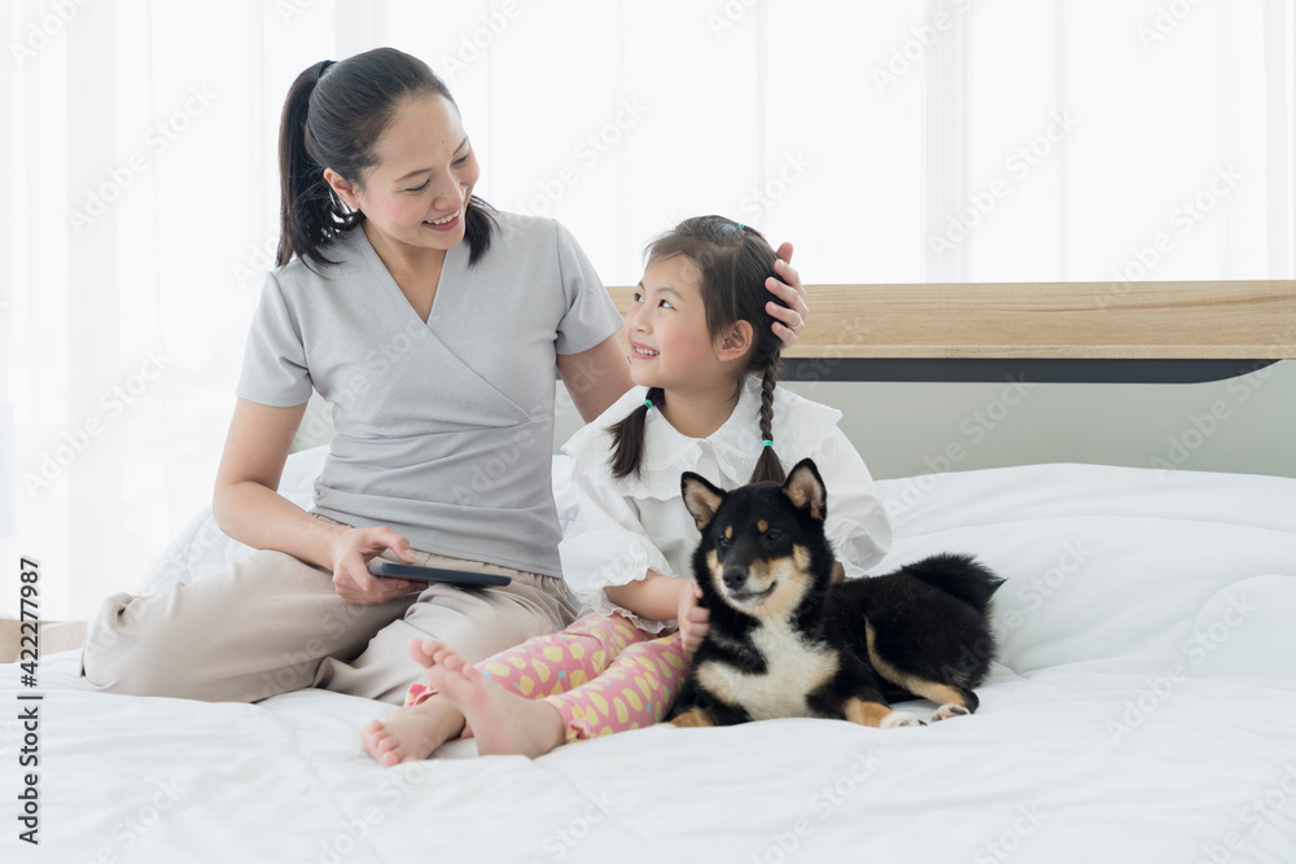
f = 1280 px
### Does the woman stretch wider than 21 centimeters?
Yes

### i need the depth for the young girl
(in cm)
160 centimeters

